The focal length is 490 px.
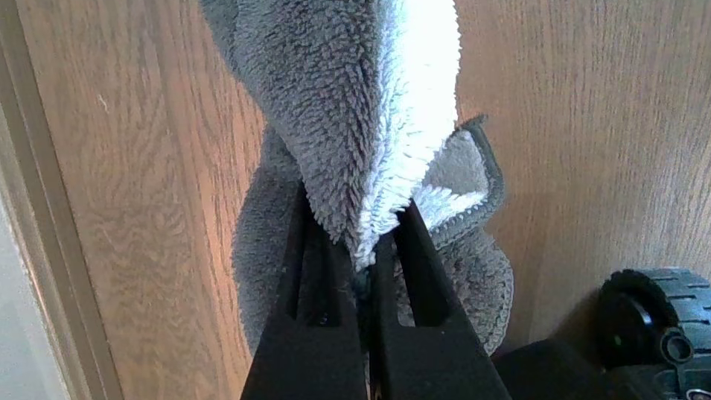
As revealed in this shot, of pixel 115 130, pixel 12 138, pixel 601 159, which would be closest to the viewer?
pixel 12 138

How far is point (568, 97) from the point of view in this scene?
1.575 feet

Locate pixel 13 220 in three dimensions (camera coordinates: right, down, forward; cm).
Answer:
(-29.6, 1.7, 38.9)

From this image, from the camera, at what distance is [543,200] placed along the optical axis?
52.4cm

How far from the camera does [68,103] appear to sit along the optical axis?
42.3 cm

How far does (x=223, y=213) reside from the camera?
0.493 m

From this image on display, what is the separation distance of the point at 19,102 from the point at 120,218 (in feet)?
0.477

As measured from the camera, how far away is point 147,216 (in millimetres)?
483

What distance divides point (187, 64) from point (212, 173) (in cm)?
10.7

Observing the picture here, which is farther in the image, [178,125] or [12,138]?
[178,125]

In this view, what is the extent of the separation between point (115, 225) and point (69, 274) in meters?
0.067

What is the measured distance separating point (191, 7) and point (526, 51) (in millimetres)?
303

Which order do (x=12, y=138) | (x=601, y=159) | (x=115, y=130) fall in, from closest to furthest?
(x=12, y=138) → (x=115, y=130) → (x=601, y=159)

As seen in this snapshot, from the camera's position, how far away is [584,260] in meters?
0.560

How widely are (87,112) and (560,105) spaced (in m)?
0.449

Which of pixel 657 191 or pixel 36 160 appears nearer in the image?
pixel 36 160

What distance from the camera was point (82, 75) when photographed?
0.415 m

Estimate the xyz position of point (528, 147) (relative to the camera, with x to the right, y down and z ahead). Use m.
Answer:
(0.171, -0.052, 0.498)

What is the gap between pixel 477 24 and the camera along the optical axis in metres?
0.442

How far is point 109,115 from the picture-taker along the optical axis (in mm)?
434

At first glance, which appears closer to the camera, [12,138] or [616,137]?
[12,138]

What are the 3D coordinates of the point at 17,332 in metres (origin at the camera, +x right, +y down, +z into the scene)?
(-0.301, 0.118, 0.401)

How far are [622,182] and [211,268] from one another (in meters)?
0.441
